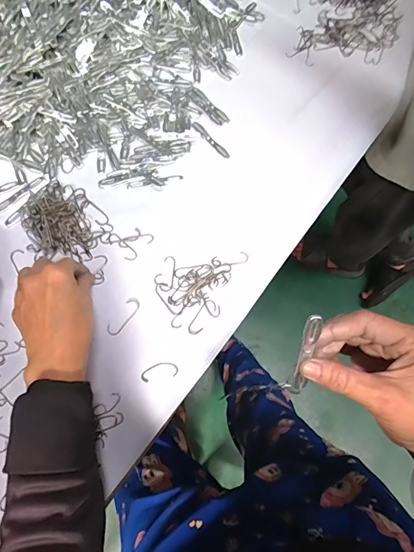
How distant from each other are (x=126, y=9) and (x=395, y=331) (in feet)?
1.748

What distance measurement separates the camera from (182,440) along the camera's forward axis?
1030 mm

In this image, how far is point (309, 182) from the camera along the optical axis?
0.493 m

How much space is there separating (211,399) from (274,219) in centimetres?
78.0

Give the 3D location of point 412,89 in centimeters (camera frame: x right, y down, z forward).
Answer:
(28.2, -25.5, 53.1)

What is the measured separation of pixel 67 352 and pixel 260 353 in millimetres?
915

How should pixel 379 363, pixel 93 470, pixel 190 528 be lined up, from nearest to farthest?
pixel 379 363, pixel 93 470, pixel 190 528

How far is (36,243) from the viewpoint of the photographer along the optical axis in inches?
17.49

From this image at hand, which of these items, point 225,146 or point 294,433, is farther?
point 294,433

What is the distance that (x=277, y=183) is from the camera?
0.493m

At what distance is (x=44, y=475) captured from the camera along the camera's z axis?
0.289 meters

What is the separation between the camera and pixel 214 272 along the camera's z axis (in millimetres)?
450

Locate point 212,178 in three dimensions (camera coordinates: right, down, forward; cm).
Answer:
(0.7, -12.3, 49.0)

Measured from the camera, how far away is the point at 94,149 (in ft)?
1.601

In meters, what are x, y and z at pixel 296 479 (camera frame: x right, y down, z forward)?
(0.119, 0.271, 0.518)

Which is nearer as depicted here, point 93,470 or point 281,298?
point 93,470

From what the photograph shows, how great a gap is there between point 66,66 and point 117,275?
28.5 centimetres

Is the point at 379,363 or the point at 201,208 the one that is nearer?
the point at 379,363

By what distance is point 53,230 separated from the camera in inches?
17.32

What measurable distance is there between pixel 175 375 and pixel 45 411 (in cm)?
14.1

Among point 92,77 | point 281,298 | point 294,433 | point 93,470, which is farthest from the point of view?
point 281,298

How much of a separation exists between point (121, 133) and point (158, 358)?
28.9 centimetres

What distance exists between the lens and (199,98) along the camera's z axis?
1.723ft
